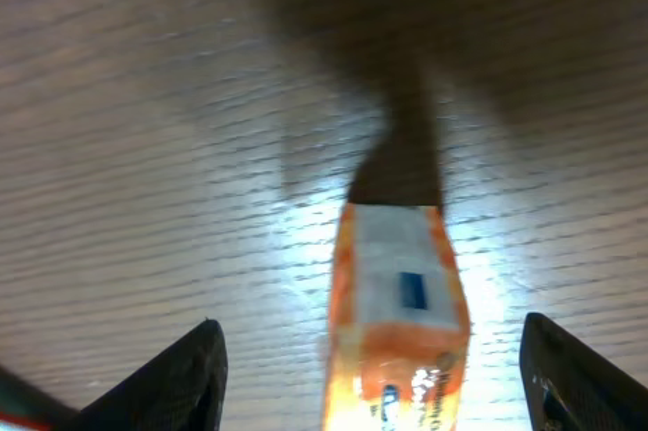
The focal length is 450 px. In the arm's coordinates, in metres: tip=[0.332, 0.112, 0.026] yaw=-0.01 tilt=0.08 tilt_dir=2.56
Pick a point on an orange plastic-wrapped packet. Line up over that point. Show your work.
Orange plastic-wrapped packet: at (399, 312)
Where the gripper would land: (364, 358)
Offset right in the picture ≈ 0.007 m
Offset up in the picture ≈ 0.021 m
Picture right, in the arm's axes = (cos(yaw), sin(yaw)) = (cos(-0.01), sin(-0.01)) = (1.000, -0.010)
Picture up, in the arm's axes = (-sin(yaw), cos(yaw)) = (0.010, 1.000)
Move = offset right * picture right + offset up * picture up = 0.007 * (1.000, -0.010) + 0.021 * (0.010, 1.000) = (0.007, 0.021) m
New position = tip + move = (0.332, 0.112) + (0.007, 0.021) = (0.339, 0.133) m
Length of the move = sqrt(0.007^2 + 0.021^2) = 0.022 m
Already lined up (within 0.02 m)? 0.022 >= 0.02, so no
